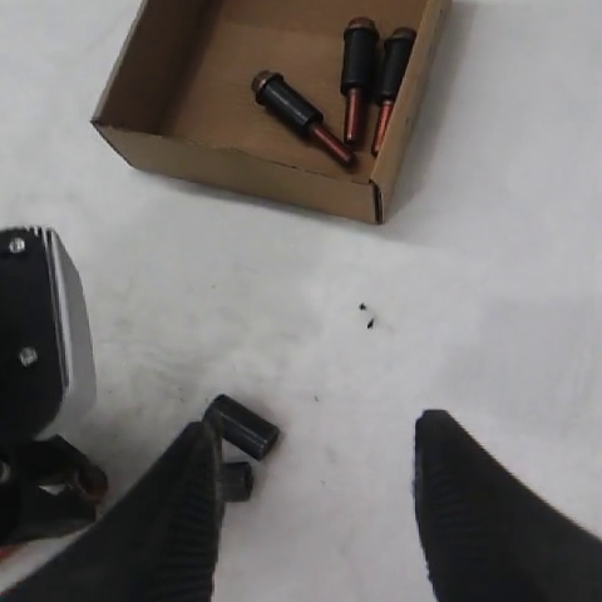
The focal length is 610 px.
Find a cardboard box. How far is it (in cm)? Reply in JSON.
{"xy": [177, 112], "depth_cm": 35.9}
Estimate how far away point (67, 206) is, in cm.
34.4
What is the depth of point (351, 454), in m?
0.29
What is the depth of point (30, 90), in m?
0.37
